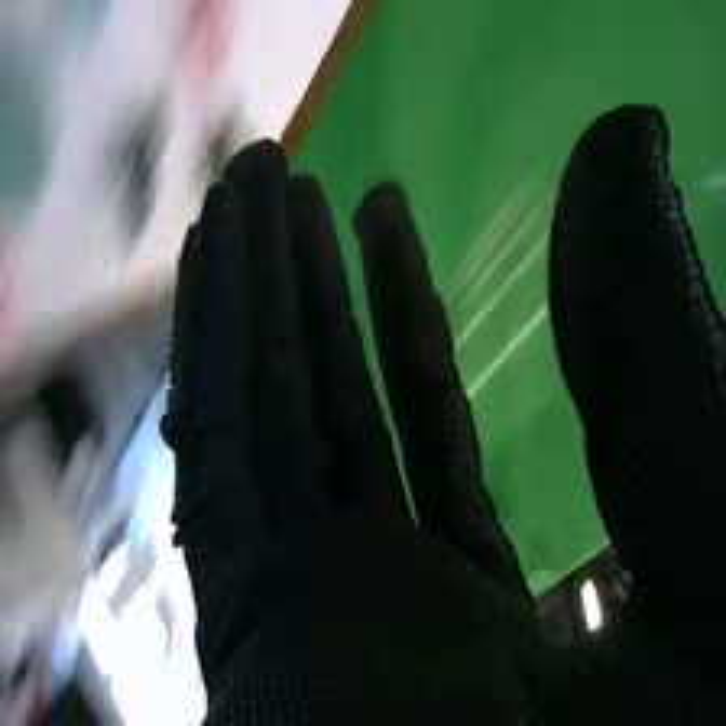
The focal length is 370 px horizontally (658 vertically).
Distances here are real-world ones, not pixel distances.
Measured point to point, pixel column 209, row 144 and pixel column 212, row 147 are 8 mm apart.
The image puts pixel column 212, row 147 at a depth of 299 mm.
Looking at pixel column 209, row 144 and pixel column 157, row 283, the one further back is pixel column 157, row 283.
